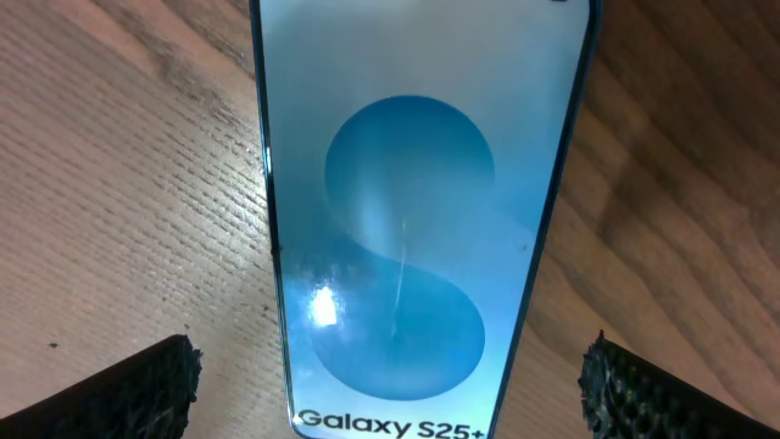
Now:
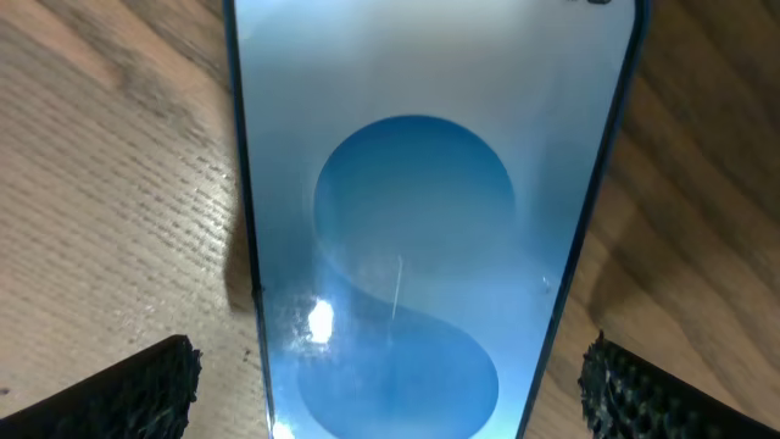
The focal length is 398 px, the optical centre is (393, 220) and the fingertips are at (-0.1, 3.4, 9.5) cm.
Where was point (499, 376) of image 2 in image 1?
[484, 325]
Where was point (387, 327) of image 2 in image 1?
[390, 283]
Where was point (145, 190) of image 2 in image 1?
[179, 164]
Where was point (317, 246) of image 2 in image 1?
[327, 210]
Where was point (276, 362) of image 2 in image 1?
[291, 319]
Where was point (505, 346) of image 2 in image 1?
[489, 297]
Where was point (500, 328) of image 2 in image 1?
[484, 283]
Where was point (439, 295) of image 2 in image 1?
[433, 253]
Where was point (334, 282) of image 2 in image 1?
[344, 241]
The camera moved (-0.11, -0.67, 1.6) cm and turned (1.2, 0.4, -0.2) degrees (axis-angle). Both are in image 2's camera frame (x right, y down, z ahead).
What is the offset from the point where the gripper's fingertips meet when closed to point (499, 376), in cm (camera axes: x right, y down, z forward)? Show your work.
Same point in image 1: (484, 325)
Lens distortion: small
Without the rotation = (484, 325) rotated by (-1.2, -0.4, 0.2) degrees = (481, 334)
Disparity in y = 334 - 376 = -42 px
Pixels from centre = 334 - 220 = 114 px
Depth = (focal length * move down - pixels from centre * move ahead) / disparity = (398 * (-0.67) - 114 * 1.6) / (-42) = (-266.66 - 182.4) / (-42) = -449.06 / (-42) = 10.7 cm
Right of the camera = (x - centre x) * depth / focal length = (499 - 393) * 10.7 / 398 = 2.8 cm
Down from the camera = (y - centre y) * depth / focal length = (376 - 220) * 10.7 / 398 = 4.2 cm
From the fingertips = (right, down, depth) - fingertips = (2.8, 4.2, 10.7) - (-0.1, 3.4, 9.5) = (2.9, 0.8, 1.2) cm
Is that point where the fingertips would close? maybe
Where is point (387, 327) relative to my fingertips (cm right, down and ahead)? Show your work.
Same point in image 1: (390, 283)
Lens distortion: small
Without the rotation = (390, 283) rotated by (-1.2, -0.4, 0.2) degrees = (387, 292)
Disparity in y = 292 - 327 = -35 px
Pixels from centre = 292 - 220 = 72 px
Depth = (focal length * move down - pixels from centre * move ahead) / disparity = (398 * (-0.67) - 72 * 1.6) / (-35) = (-266.66 - 115.2) / (-35) = -381.86 / (-35) = 10.9 cm
Right of the camera = (x - centre x) * depth / focal length = (387 - 393) * 10.9 / 398 = -0.2 cm
Down from the camera = (y - centre y) * depth / focal length = (327 - 220) * 10.9 / 398 = 2.9 cm
From the fingertips = (right, down, depth) - fingertips = (-0.2, 2.9, 10.9) - (-0.1, 3.4, 9.5) = (-0.1, -0.5, 1.4) cm
Is that point where the fingertips would close? maybe
